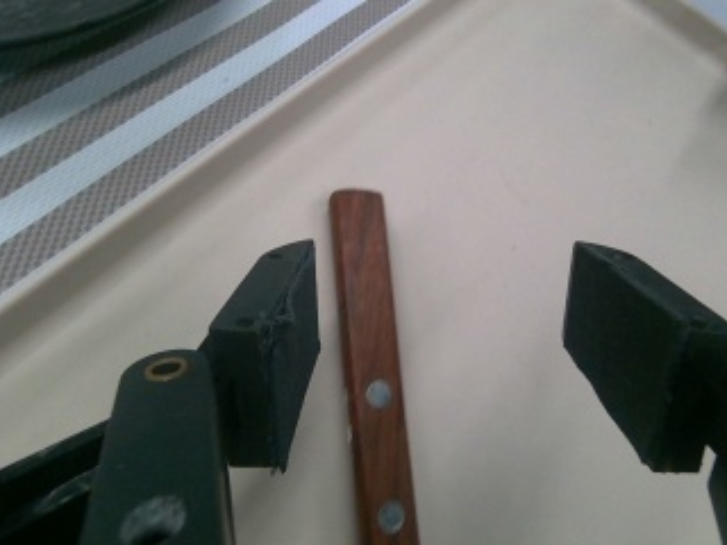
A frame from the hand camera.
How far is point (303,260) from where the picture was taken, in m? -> 0.09 meters
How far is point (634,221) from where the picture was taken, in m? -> 0.18 meters
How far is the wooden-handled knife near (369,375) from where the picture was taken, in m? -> 0.13 meters
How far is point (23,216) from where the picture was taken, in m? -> 0.14 meters
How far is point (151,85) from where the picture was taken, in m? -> 0.17 meters
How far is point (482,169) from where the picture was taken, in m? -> 0.17 meters
